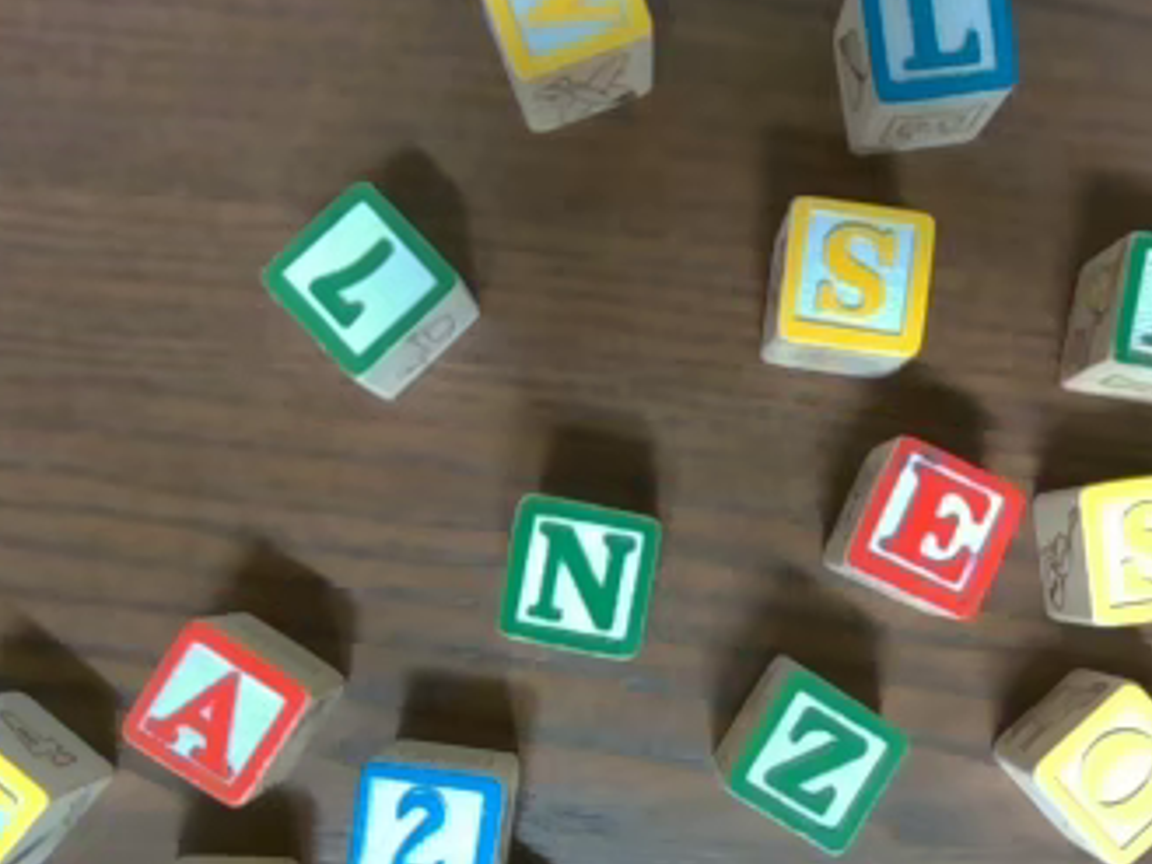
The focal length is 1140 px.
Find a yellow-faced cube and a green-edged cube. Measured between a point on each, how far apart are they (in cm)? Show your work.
Yellow-faced cube: pixel (1101, 757), depth ≈ 23.9 cm
Green-edged cube: pixel (810, 753), depth ≈ 23.7 cm
Gap across the image ≈ 6.2 cm
Depth gap = 23.9 − 23.7 = 0.2 cm
Straight-line distance = √(gap across the image² + depth gap²) = √(6.2² + 0.2²) = 6.2 cm
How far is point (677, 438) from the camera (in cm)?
26.3
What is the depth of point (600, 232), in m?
0.261
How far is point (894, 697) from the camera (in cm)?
26.7
